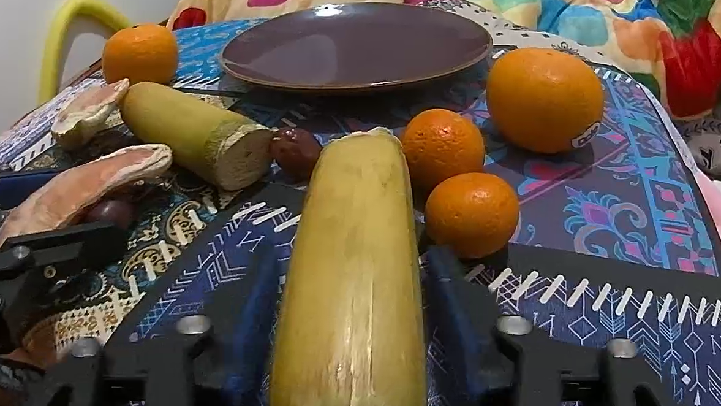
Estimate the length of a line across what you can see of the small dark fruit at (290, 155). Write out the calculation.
Actual size ≈ 2.0 cm
Opposite edges: (283, 173), (303, 129)
Size in pixels = √((303 − 283)² + (173 − 129)²) = 48 px
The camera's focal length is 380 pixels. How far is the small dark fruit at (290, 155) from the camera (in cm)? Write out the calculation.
Distance from the camera = focal length × actual size ÷ size in pixels = 380 × 2.0 ÷ 48 = 15.8 cm
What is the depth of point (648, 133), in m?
0.176
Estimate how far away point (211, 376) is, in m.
0.064
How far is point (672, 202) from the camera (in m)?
0.133
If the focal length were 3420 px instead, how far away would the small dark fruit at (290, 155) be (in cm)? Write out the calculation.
Distance from the camera = focal length × actual size ÷ size in pixels = 3420 × 2.0 ÷ 48 = 142.5 cm
